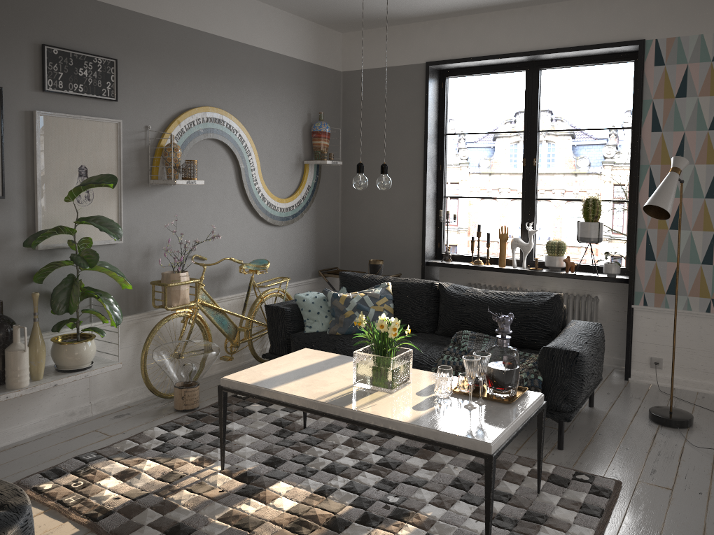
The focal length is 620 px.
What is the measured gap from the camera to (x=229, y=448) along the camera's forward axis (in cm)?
352

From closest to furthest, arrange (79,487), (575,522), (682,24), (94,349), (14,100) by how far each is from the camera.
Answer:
1. (575,522)
2. (79,487)
3. (14,100)
4. (94,349)
5. (682,24)

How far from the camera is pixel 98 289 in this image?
146 inches

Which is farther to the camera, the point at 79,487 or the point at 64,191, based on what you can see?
the point at 64,191

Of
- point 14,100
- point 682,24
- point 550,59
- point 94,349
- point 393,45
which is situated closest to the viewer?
point 14,100

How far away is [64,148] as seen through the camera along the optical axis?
366cm

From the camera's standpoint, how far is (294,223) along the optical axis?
5.63m

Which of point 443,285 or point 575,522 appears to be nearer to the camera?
point 575,522

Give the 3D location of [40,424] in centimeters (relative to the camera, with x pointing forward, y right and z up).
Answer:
(374, -187, -93)

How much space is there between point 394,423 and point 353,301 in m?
1.95

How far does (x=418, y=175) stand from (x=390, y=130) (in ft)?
1.72

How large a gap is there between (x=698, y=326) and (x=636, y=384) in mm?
633

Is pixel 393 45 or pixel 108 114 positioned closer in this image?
pixel 108 114

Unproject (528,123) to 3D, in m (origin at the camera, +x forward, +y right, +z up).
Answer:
(5.33, 1.49, 1.26)

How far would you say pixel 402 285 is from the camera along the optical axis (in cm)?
472

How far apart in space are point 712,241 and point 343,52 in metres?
3.68

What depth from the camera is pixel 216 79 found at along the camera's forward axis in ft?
15.3

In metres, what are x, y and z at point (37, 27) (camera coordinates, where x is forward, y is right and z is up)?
(3.47, -1.83, 1.38)

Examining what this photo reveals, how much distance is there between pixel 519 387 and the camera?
121 inches

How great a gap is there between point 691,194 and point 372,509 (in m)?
3.34

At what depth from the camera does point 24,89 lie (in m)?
3.45

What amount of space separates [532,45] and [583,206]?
55.4 inches

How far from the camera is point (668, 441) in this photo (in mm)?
3759
